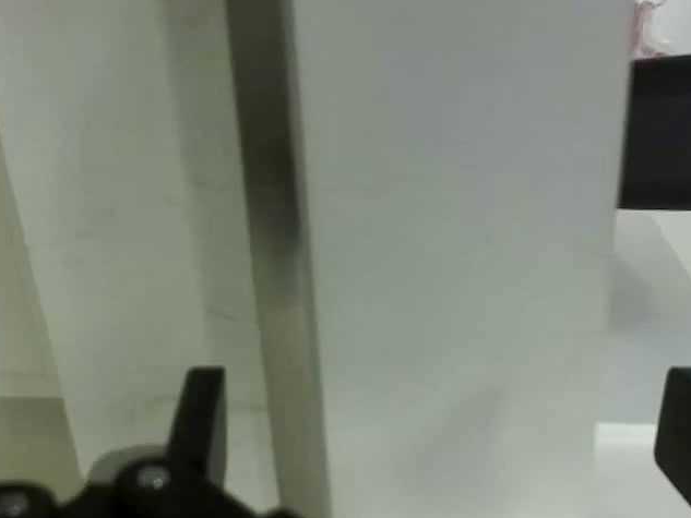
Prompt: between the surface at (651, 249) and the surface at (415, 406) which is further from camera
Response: the surface at (651, 249)

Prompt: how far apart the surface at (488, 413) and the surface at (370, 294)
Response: about 2 inches

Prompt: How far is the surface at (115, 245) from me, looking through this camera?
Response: about 9 inches

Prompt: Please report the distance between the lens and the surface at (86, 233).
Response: about 9 inches

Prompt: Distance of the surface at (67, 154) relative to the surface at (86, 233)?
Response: about 1 inch

